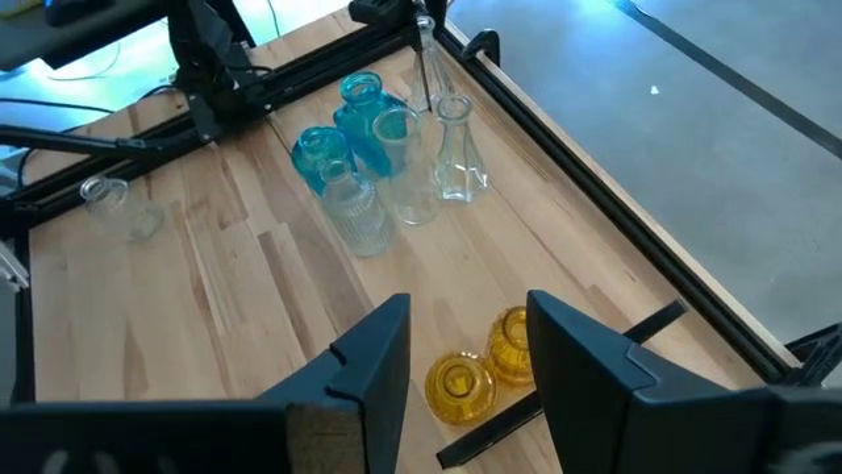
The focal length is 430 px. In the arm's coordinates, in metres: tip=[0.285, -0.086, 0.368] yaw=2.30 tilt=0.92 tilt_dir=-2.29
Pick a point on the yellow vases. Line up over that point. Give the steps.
Yellow vases: at (480, 370)
Spot straight below the gripper: (491, 424)
Offset right in the image ≈ -0.007 m
Offset up in the image ≈ 0.045 m
Image right, in the arm's axes = (cos(yaw), sin(yaw)) = (cos(2.30), sin(2.30)) = (-0.666, 0.746)
Image up, in the arm's axes = (-sin(yaw), cos(yaw)) = (-0.746, -0.666)
Move = offset right * image right + offset up * image up = -0.007 * (-0.666, 0.746) + 0.045 * (-0.746, -0.666) = (-0.029, -0.035) m
Target = tip + move = (0.285, -0.086) + (-0.029, -0.035) = (0.256, -0.121) m
Length of the move = sqrt((-0.029)^2 + (-0.035)^2) = 0.045 m
Lined up already (within 0.02 m)? 0.045 >= 0.02, so no
